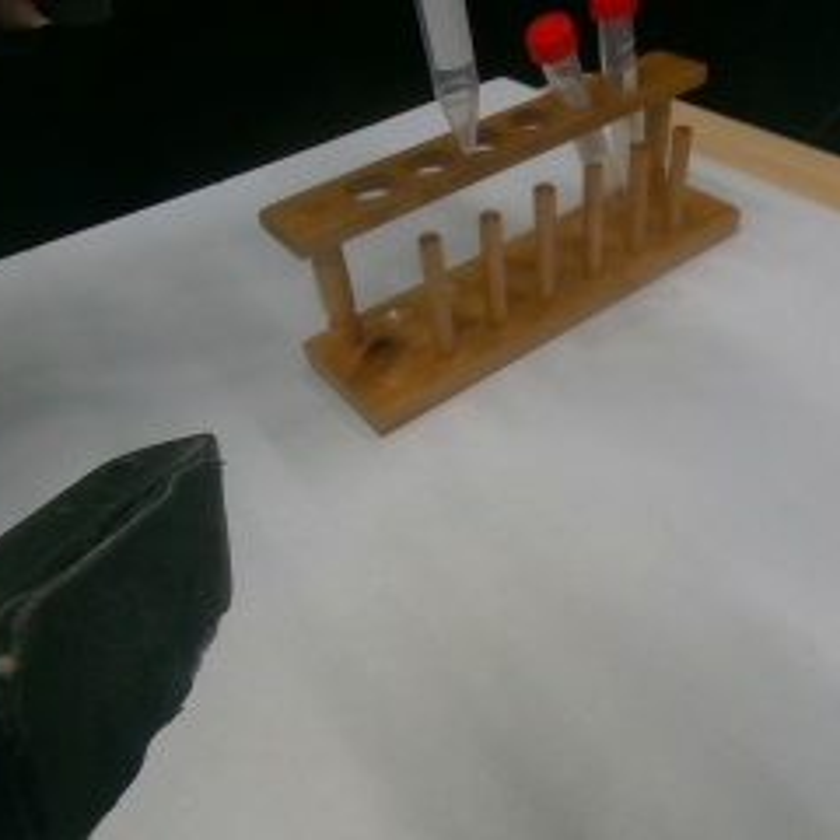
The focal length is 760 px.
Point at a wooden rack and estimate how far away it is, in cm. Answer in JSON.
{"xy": [400, 355], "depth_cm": 34.7}
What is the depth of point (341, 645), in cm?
25.9
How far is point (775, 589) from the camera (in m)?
0.264
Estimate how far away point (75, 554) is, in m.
0.063
